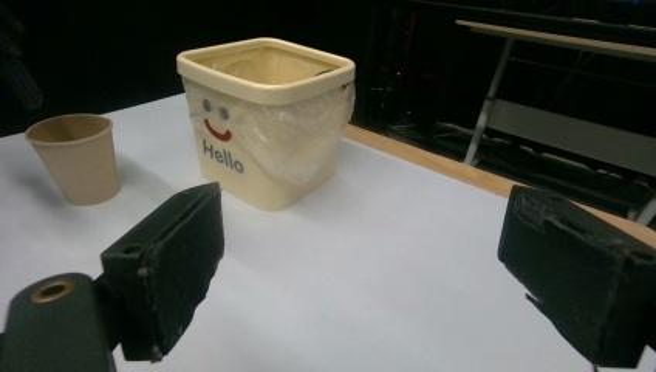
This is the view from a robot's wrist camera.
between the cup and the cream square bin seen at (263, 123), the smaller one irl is the cup.
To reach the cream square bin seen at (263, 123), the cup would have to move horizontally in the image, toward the right.
